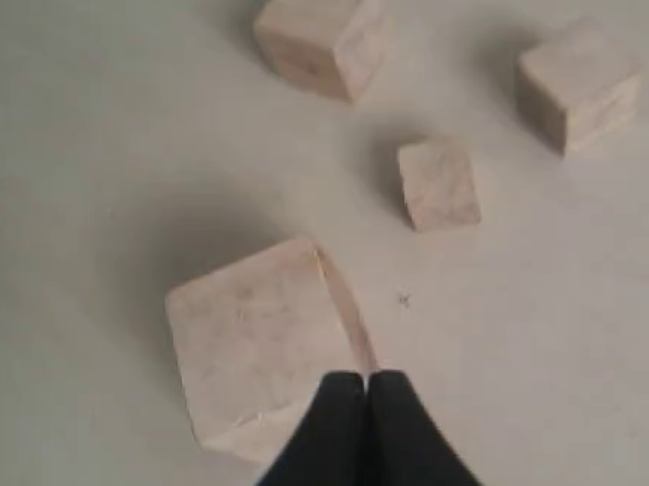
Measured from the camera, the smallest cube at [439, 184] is 399 millimetres away.
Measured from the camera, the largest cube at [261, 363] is 331 millimetres away.
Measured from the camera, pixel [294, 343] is 330 millimetres away.
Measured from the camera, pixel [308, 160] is 477 millimetres away.
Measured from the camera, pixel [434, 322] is 407 millimetres away.
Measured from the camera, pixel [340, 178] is 464 millimetres away.
